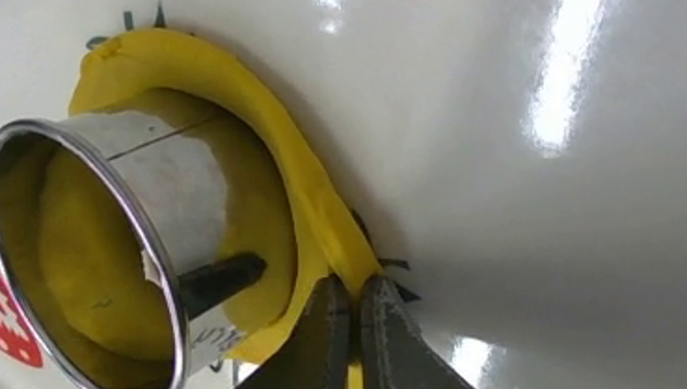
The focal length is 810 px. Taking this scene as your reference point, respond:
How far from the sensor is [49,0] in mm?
187

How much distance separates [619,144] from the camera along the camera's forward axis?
112 mm

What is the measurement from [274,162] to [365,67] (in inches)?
1.15

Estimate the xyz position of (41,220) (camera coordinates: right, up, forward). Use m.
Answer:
(-0.063, -0.005, 0.169)

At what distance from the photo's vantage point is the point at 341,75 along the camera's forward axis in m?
0.138

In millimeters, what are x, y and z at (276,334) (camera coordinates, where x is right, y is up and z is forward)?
(-13, -28, 159)

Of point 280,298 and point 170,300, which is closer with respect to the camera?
point 170,300

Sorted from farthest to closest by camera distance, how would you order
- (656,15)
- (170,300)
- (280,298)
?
1. (280,298)
2. (170,300)
3. (656,15)

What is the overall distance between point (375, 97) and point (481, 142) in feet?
0.068

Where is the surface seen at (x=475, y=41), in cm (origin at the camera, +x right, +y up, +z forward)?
(2.0, 2.3, 12.0)

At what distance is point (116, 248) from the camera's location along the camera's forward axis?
0.174 metres

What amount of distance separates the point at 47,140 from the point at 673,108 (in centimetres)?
11.3

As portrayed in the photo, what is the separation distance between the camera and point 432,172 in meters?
0.133

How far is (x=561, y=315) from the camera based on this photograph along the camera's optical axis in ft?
0.420

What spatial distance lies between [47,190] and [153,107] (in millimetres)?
32

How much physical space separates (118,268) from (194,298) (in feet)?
0.149

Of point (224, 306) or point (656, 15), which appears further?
point (224, 306)

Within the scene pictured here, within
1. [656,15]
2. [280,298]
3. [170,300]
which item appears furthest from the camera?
[280,298]

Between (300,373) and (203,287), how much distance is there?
0.044 meters

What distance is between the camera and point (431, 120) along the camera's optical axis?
0.427ft

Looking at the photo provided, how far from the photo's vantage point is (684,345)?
0.116m

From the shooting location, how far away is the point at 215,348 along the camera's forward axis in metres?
0.148
